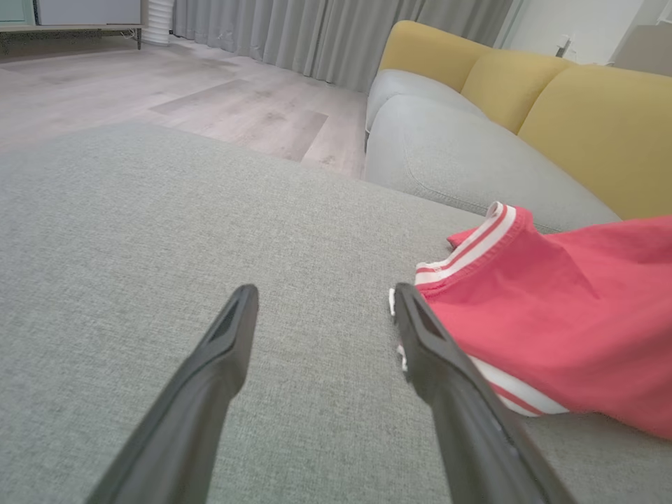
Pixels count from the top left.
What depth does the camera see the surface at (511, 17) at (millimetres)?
Around 2983mm.
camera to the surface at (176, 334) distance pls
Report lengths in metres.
0.178m.
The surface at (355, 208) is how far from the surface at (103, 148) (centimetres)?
Roughly 26.3cm.
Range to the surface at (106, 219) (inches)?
I'd estimate 9.3in.
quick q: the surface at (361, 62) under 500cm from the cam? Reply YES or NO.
YES
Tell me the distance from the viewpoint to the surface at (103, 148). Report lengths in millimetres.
It's 339mm away.
